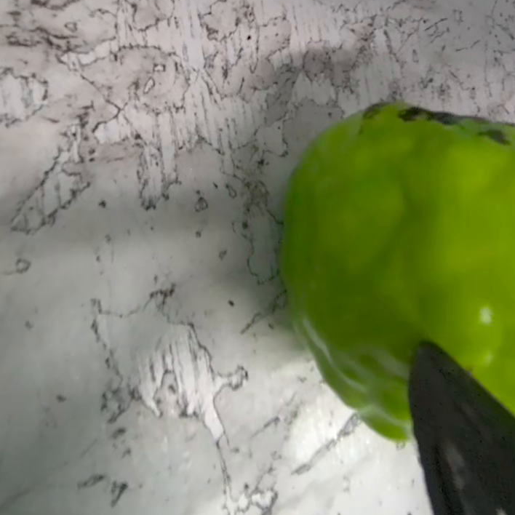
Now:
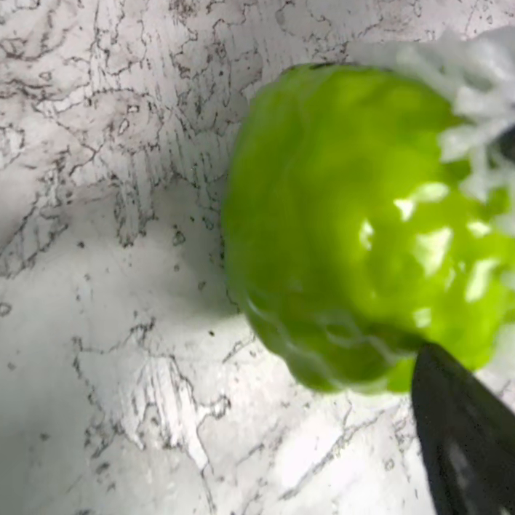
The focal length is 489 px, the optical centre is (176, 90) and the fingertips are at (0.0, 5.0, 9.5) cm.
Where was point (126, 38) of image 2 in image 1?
out of view
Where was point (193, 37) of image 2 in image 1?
out of view
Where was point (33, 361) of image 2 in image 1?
[51, 321]
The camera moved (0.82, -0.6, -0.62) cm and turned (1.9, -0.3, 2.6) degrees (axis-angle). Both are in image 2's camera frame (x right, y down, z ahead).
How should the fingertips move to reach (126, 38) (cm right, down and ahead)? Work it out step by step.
Match in image 1: out of view, so can't triangulate
Estimated depth: about 14.1 cm
Right of the camera = (x - centre x) * depth / focal length = (126 - 176) * 14.1 / 489 = -1.4 cm
Down from the camera = (y - centre y) * depth / focal length = (38 - 90) * 14.1 / 489 = -1.5 cm
Offset = (right, down, depth) - fingertips = (-1.4, -1.5, 14.1) - (0.0, 5.0, 9.5) = (-1.4, -6.5, 4.6) cm
Between the fingers? no
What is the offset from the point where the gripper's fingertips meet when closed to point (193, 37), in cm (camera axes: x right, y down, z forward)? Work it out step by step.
Match in image 1: out of view, so can't triangulate
Estimated depth: about 15.4 cm
Right of the camera = (x - centre x) * depth / focal length = (193 - 176) * 15.4 / 489 = 0.5 cm
Down from the camera = (y - centre y) * depth / focal length = (37 - 90) * 15.4 / 489 = -1.7 cm
Offset = (right, down, depth) - fingertips = (0.5, -1.7, 15.4) - (0.0, 5.0, 9.5) = (0.5, -6.7, 5.9) cm
Between the fingers? no
